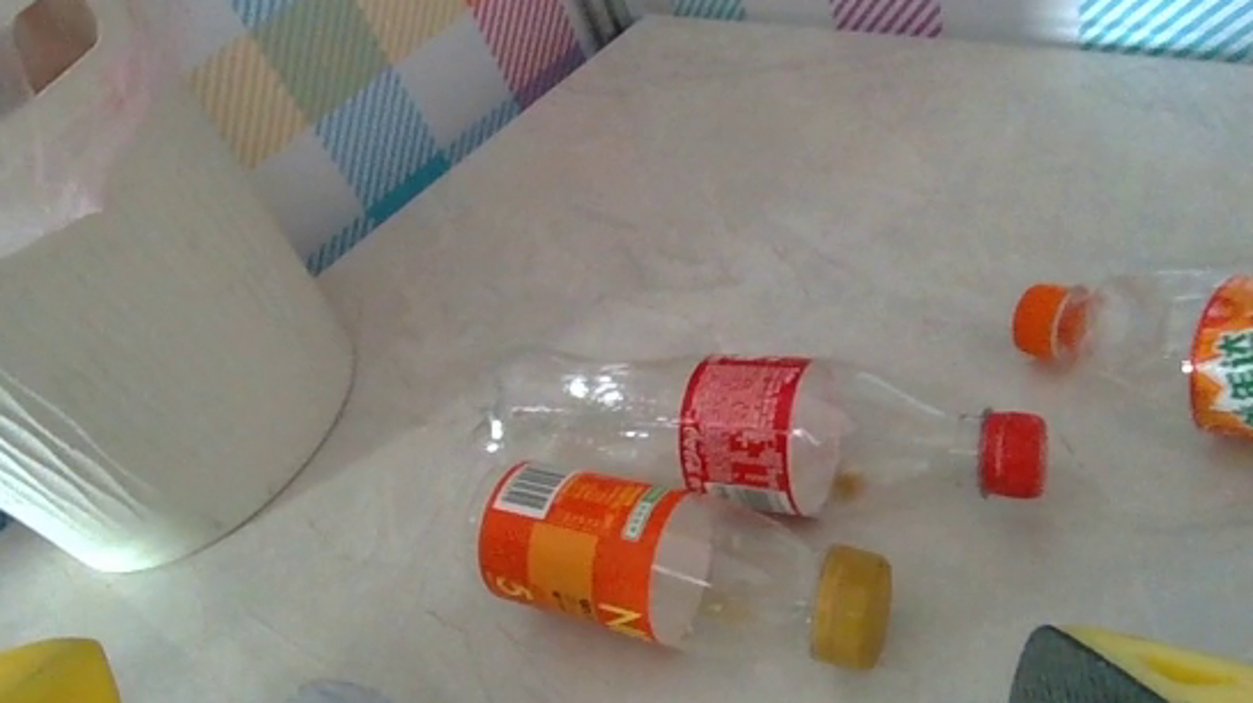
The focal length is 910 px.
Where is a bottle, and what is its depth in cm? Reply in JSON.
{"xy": [782, 435], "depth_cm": 33.4}
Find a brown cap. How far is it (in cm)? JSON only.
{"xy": [854, 589], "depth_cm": 29.6}
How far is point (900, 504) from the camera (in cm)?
35.7
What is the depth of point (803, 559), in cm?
35.2
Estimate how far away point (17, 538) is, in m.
0.605
